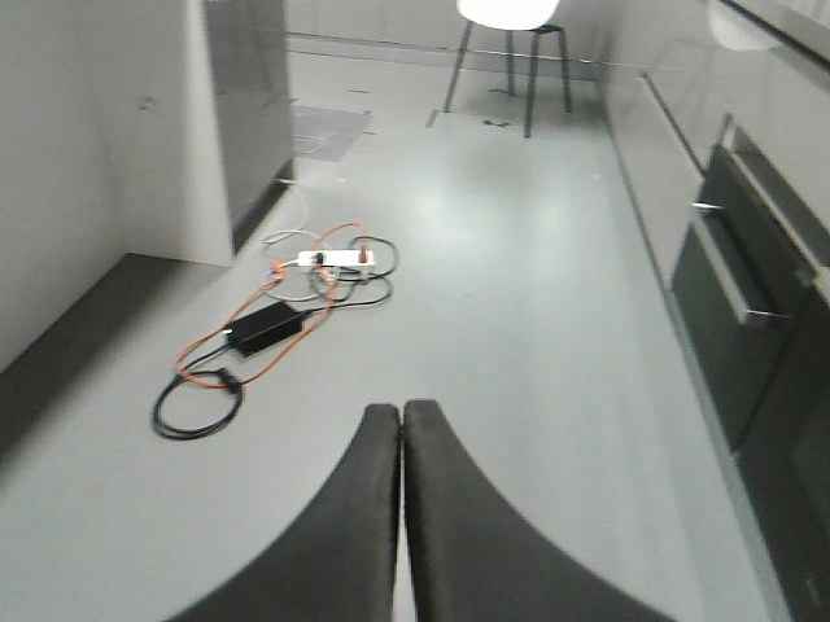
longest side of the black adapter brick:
0.18 m
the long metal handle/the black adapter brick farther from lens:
the black adapter brick
